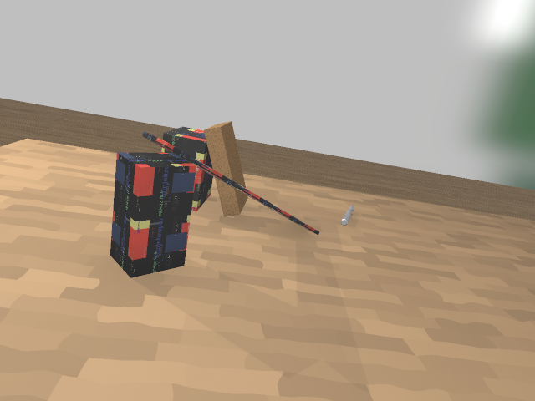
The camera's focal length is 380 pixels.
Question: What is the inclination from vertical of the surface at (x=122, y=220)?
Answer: 0°

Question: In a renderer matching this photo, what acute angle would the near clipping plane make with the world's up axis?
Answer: 18°

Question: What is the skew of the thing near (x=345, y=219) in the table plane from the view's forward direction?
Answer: 17°

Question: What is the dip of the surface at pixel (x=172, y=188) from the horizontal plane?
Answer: 90°

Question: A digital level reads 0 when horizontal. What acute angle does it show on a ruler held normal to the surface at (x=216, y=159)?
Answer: 0°

